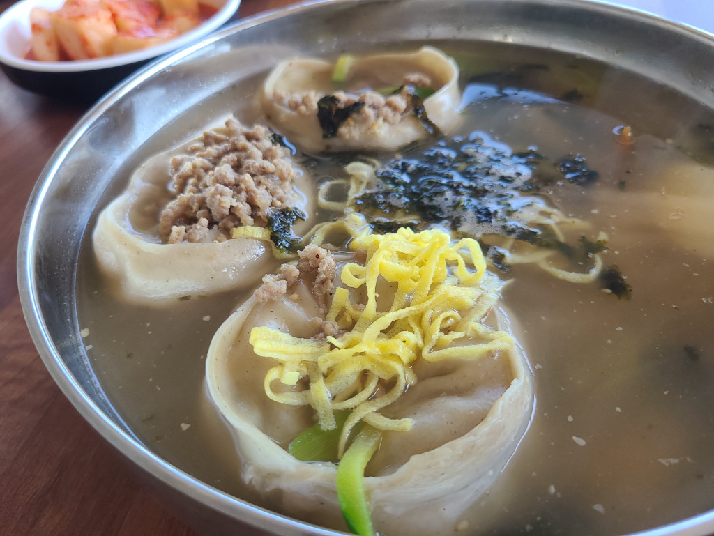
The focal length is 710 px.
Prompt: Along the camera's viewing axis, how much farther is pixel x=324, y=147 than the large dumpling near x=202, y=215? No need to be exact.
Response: Approx. 4 centimeters

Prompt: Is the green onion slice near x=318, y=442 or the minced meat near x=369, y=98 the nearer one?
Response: The green onion slice

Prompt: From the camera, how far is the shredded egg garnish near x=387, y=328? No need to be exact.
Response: Approx. 17 centimeters

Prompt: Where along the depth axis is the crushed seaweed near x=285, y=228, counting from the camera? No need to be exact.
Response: Approx. 21 centimeters

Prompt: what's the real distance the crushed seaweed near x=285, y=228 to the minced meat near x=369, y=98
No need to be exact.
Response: Approx. 6 centimeters

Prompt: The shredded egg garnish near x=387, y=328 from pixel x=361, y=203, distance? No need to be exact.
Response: Approx. 6 centimeters

